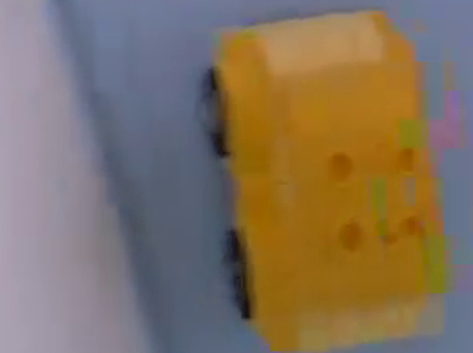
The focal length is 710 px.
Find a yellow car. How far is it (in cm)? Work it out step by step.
Pixel: (314, 100)
Edge pixels: (303, 18), (349, 346)
Size in the image = sqrt((349 - 303)^2 + (346 - 18)^2) = 331 px
Physical size ≈ 9.3 cm
Distance from the camera = focal length * physical size / size in the image = 710 * 9.3 / 331 = 19.9 cm
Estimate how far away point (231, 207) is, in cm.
22.9
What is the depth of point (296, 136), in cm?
18.6
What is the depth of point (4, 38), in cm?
23.1
